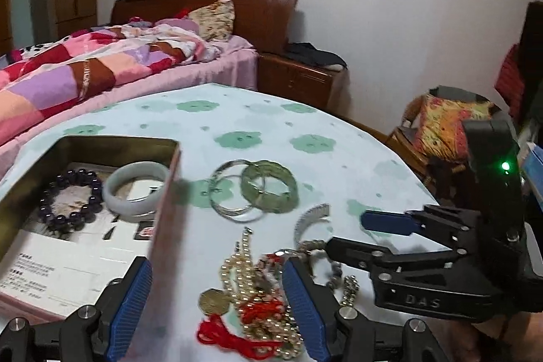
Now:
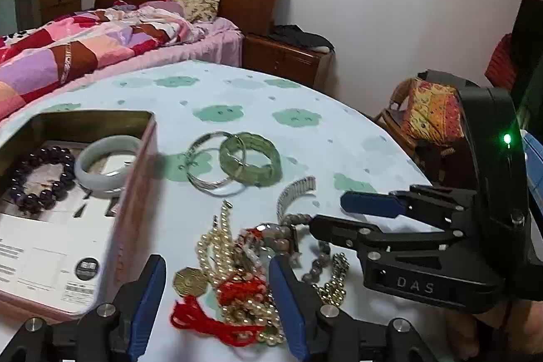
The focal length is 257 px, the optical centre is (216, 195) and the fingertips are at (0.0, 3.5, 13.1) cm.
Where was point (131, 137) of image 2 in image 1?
[156, 163]
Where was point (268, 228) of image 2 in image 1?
[286, 254]
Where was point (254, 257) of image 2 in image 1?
[273, 280]
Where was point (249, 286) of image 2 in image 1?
[268, 307]
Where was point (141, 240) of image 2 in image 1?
[168, 262]
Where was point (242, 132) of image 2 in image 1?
[262, 160]
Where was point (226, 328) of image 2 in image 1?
[247, 343]
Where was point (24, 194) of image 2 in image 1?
[53, 215]
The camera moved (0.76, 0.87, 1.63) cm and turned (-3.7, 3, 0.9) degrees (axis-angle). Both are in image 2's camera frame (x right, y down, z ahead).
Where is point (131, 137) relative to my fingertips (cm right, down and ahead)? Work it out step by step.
Match in image 1: (156, 163)
Lens distortion: small
Corrected for the turn = (156, 163) rotated by (3.7, -3, -0.9) degrees = (140, 146)
Disparity in x = 140 - 131 = 9 px, too small to triangulate
Depth by eye ~ 24.2 cm
Right of the camera ~ -8.5 cm
Down from the camera ~ -5.8 cm
From the fingertips = (right, down, depth) - fingertips = (-8.5, -5.8, 24.2) - (0.0, 3.5, 13.1) = (-8.5, -9.3, 11.1) cm
Between the fingers? no
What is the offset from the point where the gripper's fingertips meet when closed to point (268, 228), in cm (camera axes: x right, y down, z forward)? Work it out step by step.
Match in image 1: (286, 254)
Lens distortion: small
Corrected for the turn = (286, 254) rotated by (3.7, -3, -0.9) degrees = (272, 235)
Disparity in y = 235 - 228 = 7 px, too small to triangulate
Depth by eye ~ 17.0 cm
Right of the camera ~ 3.6 cm
Down from the camera ~ 2.3 cm
From the fingertips = (right, down, depth) - fingertips = (3.6, 2.3, 17.0) - (0.0, 3.5, 13.1) = (3.6, -1.2, 3.9) cm
Between the fingers? no
